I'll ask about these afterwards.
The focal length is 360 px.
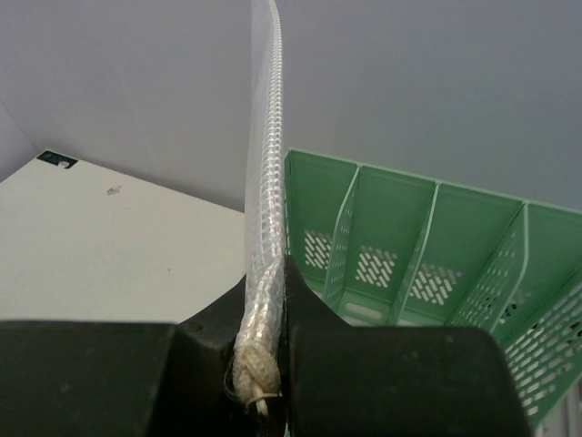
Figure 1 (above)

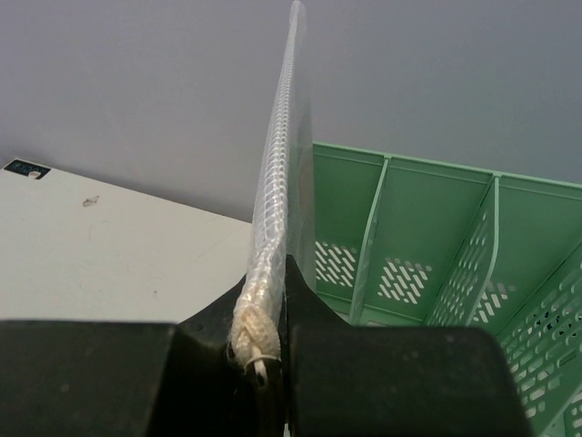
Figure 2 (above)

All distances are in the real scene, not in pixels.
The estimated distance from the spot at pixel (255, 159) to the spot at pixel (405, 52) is 25.2 centimetres.
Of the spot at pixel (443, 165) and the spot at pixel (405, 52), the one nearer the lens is the spot at pixel (443, 165).
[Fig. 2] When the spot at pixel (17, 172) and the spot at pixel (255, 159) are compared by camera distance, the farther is the spot at pixel (17, 172).
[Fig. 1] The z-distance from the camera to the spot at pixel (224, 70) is 49.7 centimetres.
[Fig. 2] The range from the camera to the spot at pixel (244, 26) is 36.6 centimetres.
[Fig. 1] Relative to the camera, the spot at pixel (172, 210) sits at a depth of 71.8 centimetres.
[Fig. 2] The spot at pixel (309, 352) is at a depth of 3.2 centimetres.
